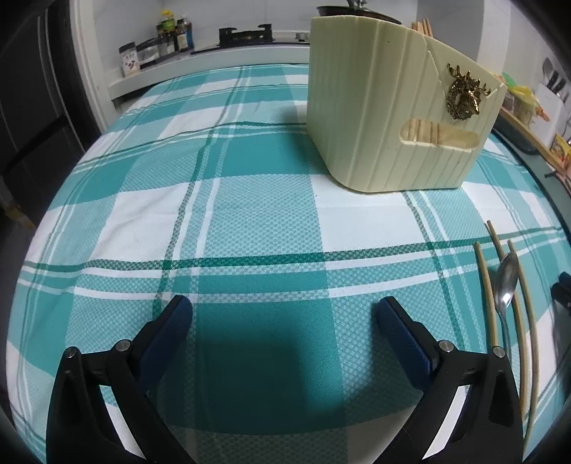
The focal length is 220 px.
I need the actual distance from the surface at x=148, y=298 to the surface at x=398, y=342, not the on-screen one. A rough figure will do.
~13 centimeters
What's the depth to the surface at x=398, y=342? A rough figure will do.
~8 centimeters
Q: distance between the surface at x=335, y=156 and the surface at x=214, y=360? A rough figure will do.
~15 centimeters
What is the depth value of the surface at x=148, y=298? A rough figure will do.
~11 centimeters
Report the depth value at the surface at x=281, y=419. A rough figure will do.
~8 centimeters
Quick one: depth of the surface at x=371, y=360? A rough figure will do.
~9 centimeters
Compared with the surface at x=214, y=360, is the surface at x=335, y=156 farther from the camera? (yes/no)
yes
